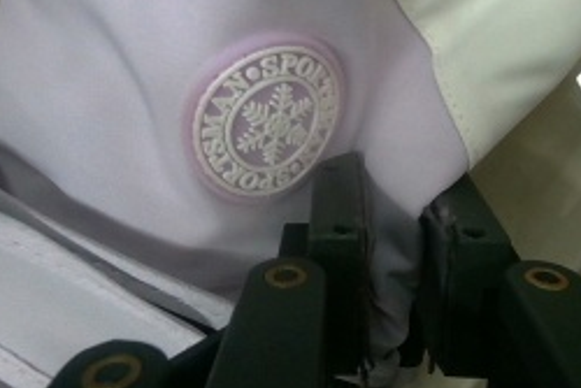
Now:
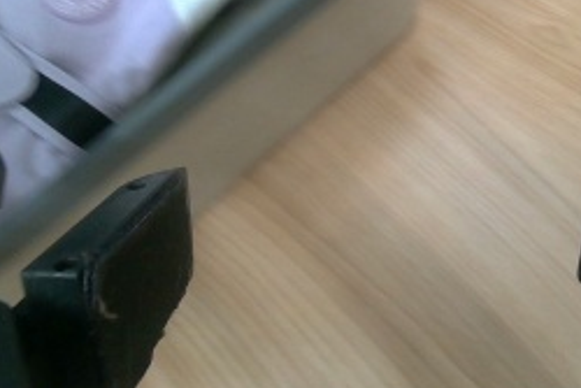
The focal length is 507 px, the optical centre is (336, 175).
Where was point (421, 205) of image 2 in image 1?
out of view
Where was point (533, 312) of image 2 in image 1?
out of view
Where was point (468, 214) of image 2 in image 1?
out of view
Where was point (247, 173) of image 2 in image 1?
hidden
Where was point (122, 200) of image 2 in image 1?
on the gripper
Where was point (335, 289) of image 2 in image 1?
out of view
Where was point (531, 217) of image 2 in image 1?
out of view
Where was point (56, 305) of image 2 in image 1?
on the gripper
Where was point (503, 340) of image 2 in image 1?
out of view
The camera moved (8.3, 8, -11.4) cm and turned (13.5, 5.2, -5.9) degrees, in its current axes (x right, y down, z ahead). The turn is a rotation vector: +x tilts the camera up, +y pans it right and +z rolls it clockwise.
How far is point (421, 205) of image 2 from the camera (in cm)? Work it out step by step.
Match in image 1: out of view, so can't triangulate
Depth ≈ 23.2 cm
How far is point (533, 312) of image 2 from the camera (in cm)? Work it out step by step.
Match in image 1: out of view, so can't triangulate
Depth ≈ 20.6 cm
